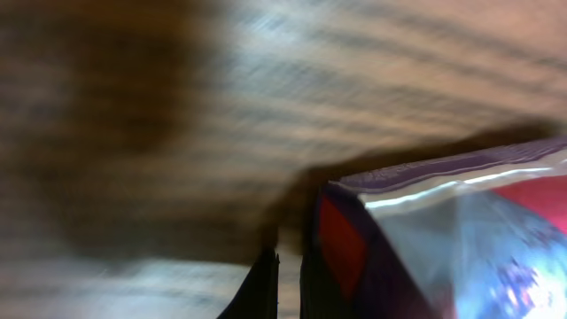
**Question:** Judging from the image, how far is the point at (29, 150) from the point at (403, 238)? Measure in centimetres. Return JSON.
**Answer:** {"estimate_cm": 9.4}

**Question:** what is distance of the point at (29, 150) to the camera
Measure in centimetres. Return JSON.
**Answer:** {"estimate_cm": 6.5}

**Question:** Estimate the distance between the camera and the point at (337, 203). Measure in centimetres. Return JSON.
**Answer:** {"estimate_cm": 8.7}

**Question:** depth of the point at (403, 238)
Measure in centimetres. Return JSON.
**Answer:** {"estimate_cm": 7.8}

